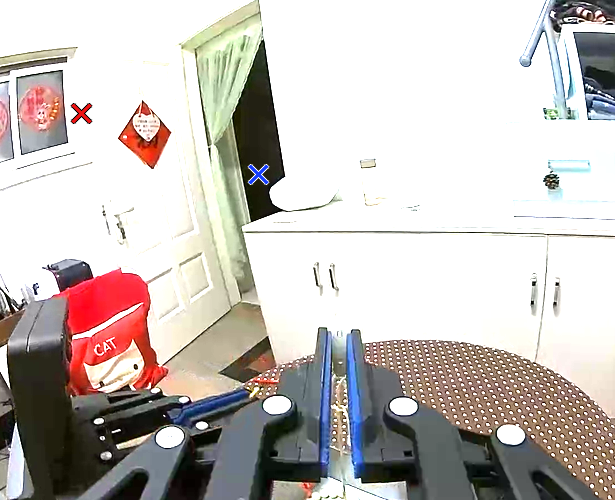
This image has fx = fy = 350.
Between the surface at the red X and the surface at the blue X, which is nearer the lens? I'd say the surface at the red X.
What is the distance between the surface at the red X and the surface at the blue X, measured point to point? Approximately 1.37 meters.
